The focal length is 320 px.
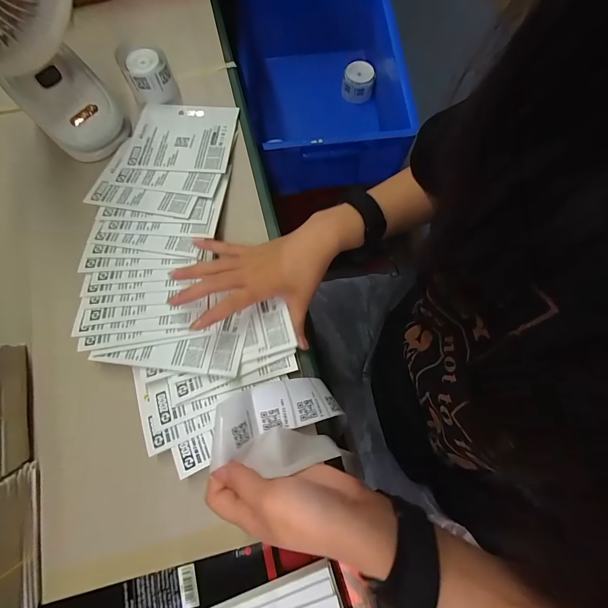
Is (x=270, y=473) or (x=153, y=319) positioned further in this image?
(x=153, y=319)

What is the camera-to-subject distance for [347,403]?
460 millimetres

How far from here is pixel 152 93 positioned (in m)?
0.400

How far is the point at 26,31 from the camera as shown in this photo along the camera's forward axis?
0.306 m

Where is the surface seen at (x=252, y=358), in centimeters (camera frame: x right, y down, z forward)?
(-4.7, 5.1, 29.7)

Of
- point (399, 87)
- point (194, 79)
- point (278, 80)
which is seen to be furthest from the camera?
point (278, 80)

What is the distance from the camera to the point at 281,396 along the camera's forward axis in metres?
0.270

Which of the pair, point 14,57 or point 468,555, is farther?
point 14,57

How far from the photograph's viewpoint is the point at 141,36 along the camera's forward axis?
1.437 ft

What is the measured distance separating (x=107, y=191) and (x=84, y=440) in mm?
286

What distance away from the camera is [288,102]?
896mm

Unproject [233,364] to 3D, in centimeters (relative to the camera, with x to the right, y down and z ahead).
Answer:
(-6.4, 5.4, 29.2)

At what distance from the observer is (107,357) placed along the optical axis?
303mm

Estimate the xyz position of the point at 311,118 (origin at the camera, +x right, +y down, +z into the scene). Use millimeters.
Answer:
(21, -547, 946)

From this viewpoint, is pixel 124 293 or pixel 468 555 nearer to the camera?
pixel 468 555

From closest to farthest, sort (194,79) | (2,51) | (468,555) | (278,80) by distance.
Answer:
(468,555), (2,51), (194,79), (278,80)

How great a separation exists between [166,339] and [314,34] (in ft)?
3.060

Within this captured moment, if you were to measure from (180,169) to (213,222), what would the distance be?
8.2cm

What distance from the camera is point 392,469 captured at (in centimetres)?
40.5

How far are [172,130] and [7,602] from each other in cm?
46.5

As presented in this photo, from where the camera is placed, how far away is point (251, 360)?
11.68 inches

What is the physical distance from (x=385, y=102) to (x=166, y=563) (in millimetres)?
901

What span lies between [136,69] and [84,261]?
0.238 metres
